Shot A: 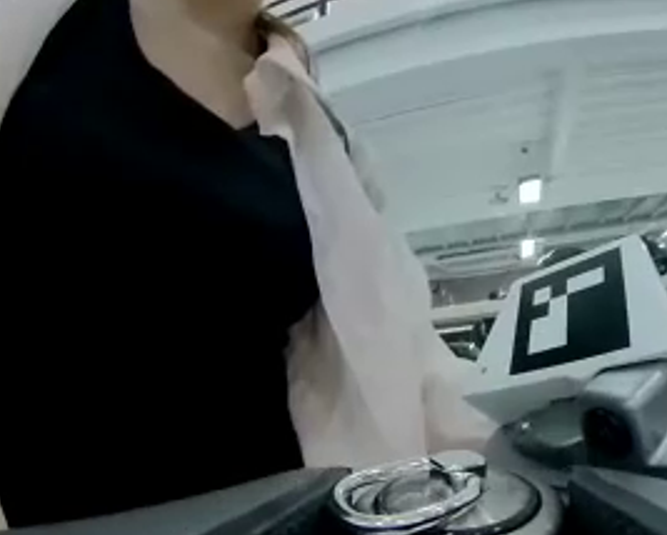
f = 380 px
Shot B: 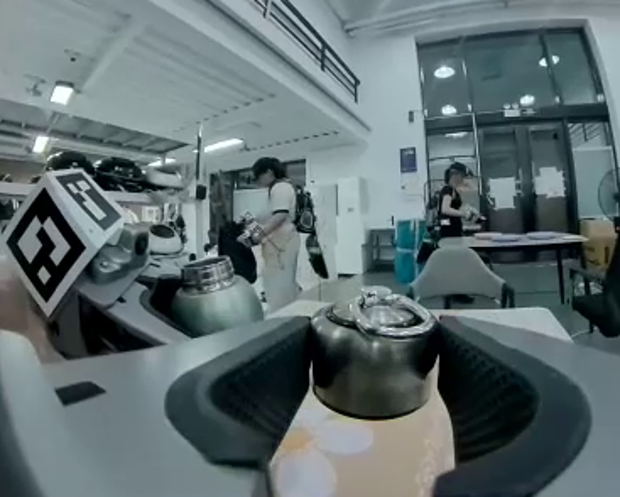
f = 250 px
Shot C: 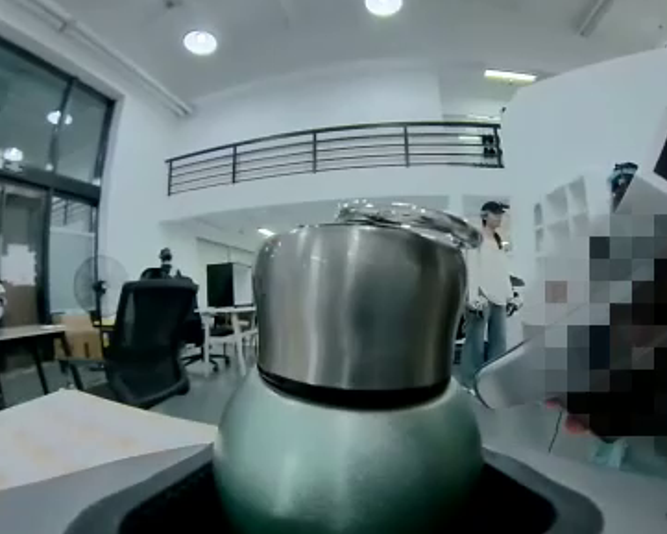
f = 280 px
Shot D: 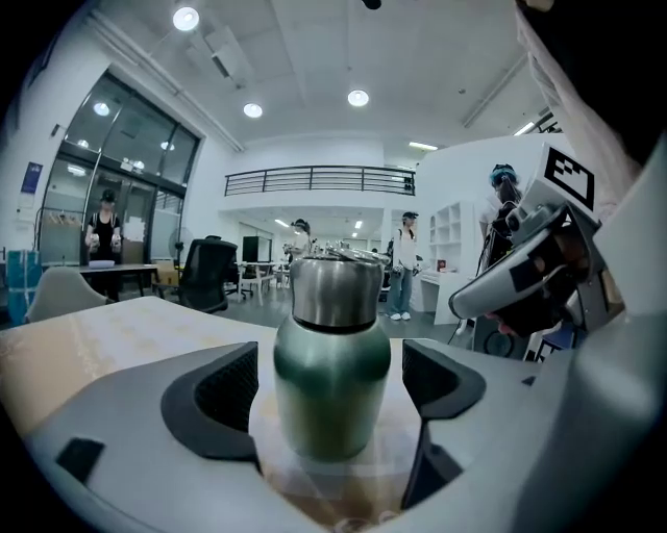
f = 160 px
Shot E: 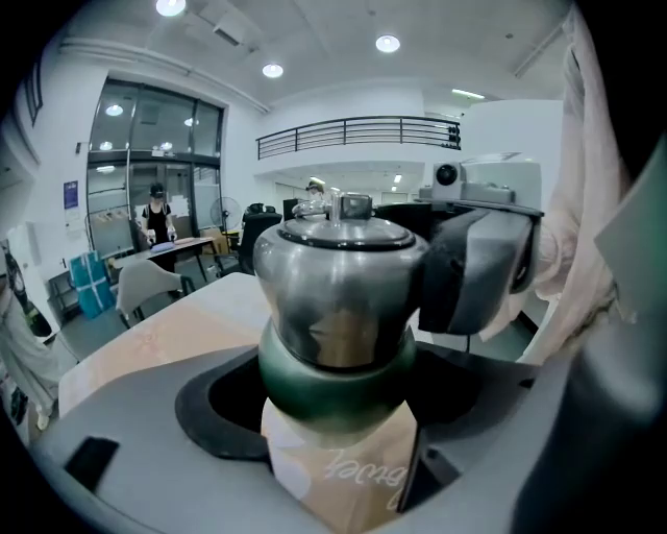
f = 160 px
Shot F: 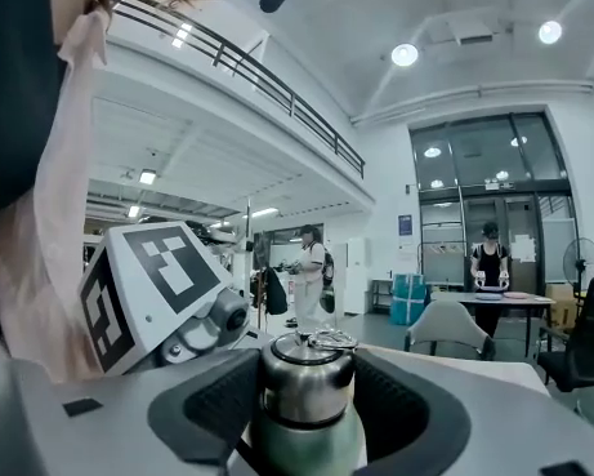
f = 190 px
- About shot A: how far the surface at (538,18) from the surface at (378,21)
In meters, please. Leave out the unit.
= 0.87
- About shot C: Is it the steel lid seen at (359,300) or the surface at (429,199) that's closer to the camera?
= steel lid seen at (359,300)
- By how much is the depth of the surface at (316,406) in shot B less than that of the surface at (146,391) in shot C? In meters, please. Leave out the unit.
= 0.65
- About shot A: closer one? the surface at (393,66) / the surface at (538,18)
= surface at (538,18)
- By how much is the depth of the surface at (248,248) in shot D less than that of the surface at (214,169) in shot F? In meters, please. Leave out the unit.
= 0.48
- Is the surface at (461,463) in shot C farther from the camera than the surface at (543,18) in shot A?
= No
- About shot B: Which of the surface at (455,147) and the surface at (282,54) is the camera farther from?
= surface at (455,147)
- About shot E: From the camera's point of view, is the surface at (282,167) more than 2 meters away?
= Yes
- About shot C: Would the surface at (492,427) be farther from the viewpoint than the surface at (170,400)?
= No
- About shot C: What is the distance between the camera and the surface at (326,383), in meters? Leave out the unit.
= 0.08
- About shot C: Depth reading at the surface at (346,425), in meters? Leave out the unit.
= 0.07
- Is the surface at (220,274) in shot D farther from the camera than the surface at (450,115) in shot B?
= No
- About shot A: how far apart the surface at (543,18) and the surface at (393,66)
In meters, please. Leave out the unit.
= 0.82
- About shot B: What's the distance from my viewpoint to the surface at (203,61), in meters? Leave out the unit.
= 2.16
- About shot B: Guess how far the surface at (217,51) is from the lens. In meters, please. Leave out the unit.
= 1.73
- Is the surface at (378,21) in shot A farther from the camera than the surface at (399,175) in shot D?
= No
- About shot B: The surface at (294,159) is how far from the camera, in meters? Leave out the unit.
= 4.95
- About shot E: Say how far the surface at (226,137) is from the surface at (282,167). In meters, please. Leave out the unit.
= 1.86
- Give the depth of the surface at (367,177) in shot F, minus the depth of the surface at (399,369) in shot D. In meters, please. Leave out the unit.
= 4.26
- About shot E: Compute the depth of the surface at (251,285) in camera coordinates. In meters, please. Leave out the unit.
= 0.50
